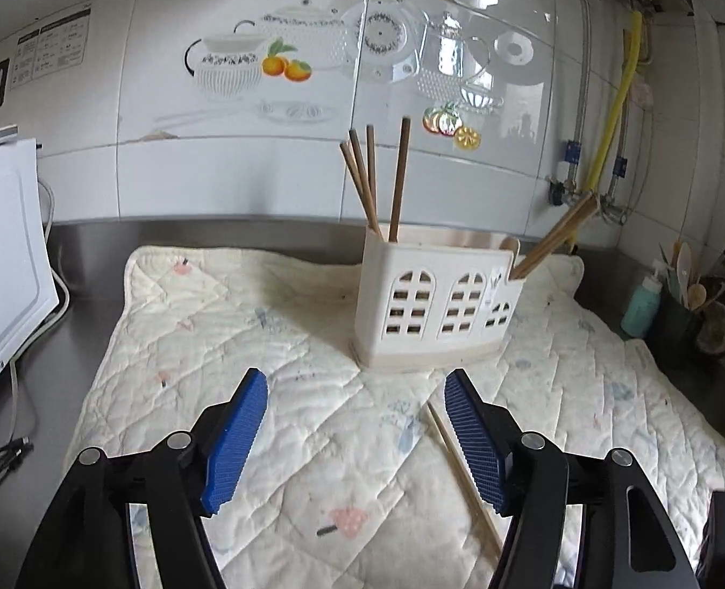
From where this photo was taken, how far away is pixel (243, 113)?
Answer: 36.3 cm
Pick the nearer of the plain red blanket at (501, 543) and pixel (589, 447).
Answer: Not in this picture
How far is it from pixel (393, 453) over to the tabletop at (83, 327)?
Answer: 42.7 cm
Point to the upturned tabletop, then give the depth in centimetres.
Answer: No upturned tabletop visible
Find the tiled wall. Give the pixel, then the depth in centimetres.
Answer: (245, 177), 40.4 cm
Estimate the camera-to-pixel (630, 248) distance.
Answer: 58.3 cm
